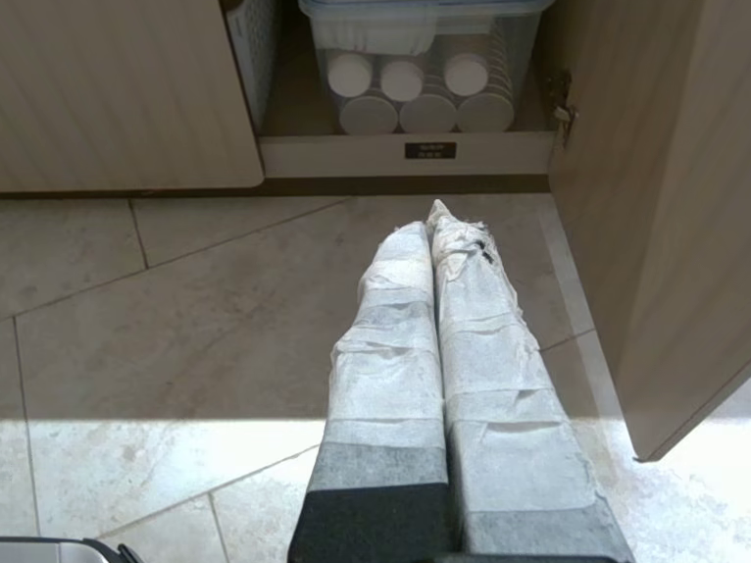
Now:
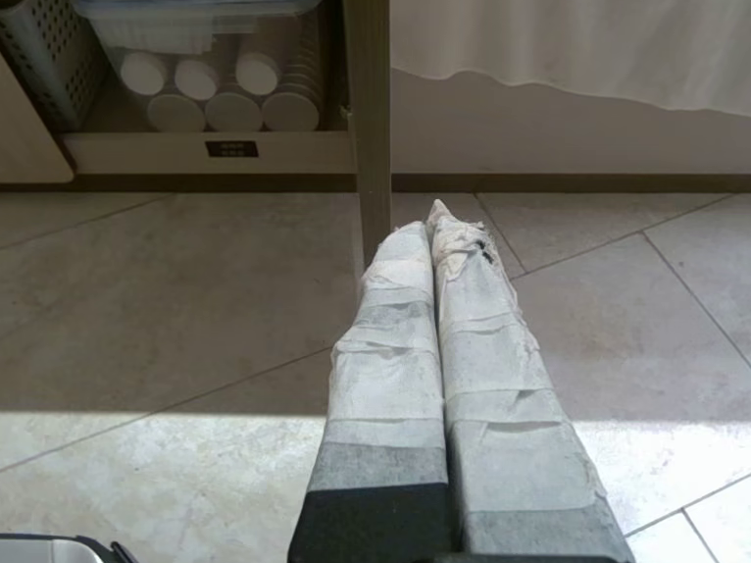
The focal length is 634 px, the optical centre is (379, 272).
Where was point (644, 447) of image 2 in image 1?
out of view
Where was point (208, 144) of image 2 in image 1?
[407, 146]
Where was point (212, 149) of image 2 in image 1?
[410, 151]
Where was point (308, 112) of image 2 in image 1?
[504, 113]
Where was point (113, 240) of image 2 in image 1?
[301, 245]
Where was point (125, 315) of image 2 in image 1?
[330, 320]
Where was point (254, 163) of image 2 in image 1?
[449, 164]
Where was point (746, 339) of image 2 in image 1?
out of view
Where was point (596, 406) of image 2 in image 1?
out of view
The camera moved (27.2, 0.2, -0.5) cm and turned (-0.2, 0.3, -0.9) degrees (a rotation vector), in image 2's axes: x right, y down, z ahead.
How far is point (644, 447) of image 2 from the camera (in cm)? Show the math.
Match in image 1: out of view, so can't triangulate
Depth by eye ≈ 73.2 cm
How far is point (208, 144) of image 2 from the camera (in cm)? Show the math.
Match in image 1: (407, 146)
Lens distortion: small
Corrected for the turn = (407, 146) rotated by (0.2, -0.3, 0.9) degrees = (406, 144)
Shift in x = 406 - 208 = 198 px
Pixels from centre = 406 - 379 = 27 px
Depth = (focal length · move right - pixels from centre · move ahead) / shift = (634 · 27.2 - 27 · (-0.5)) / 198 = (17244.8 - (-13.5)) / 198 = 17258.3 / 198 = 87.2 cm
